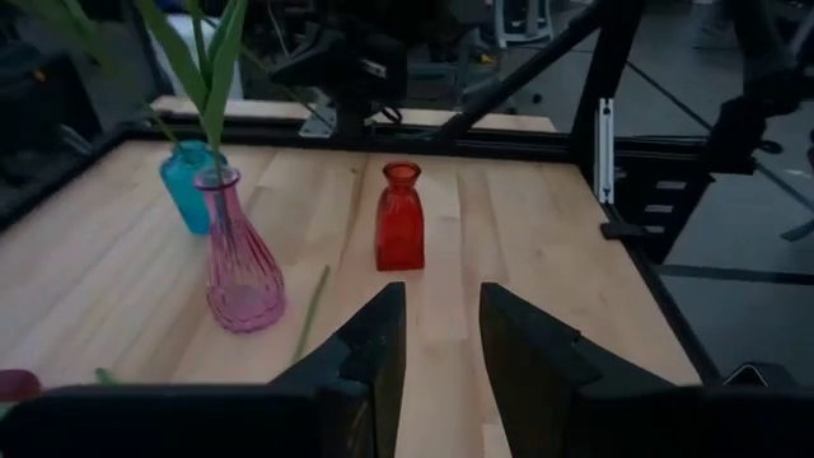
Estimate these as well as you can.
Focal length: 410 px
**Follow the gripper's pointing line: does it get within 1.5 inches of the red vase seen at 400,215?**
No

**Looking at the image, is the leaf seen at 165,33 situated on the gripper's left or right?**
Left

**In camera terms, does the TCP go up or down to point at the leaf seen at 165,33?**
Up

